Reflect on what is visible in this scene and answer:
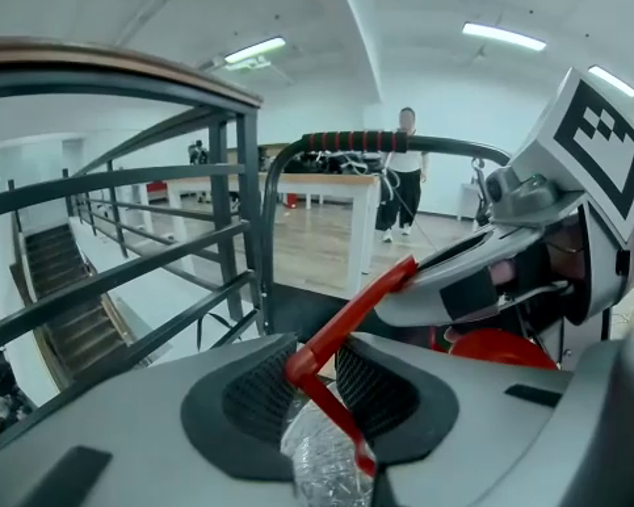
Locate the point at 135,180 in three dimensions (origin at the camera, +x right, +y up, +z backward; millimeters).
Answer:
(-337, 129, -276)

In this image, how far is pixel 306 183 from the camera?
704 millimetres

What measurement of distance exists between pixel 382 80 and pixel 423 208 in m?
2.655

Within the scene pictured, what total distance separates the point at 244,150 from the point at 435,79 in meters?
4.246

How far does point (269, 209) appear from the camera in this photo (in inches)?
15.45

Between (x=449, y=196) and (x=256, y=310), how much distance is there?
4115 mm

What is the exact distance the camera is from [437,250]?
2.033 metres

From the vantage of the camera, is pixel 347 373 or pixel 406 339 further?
pixel 406 339

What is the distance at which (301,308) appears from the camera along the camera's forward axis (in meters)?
0.415

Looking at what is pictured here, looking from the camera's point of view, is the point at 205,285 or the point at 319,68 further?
the point at 319,68

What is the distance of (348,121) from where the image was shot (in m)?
3.525

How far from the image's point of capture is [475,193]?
3149 mm

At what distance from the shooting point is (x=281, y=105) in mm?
3807

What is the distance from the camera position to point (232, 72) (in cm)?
323.8

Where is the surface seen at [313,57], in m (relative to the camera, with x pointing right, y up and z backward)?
(-0.055, 3.802, -2.832)

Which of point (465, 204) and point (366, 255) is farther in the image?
point (465, 204)

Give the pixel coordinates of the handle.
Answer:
[359,304]

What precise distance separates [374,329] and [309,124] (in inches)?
178.20
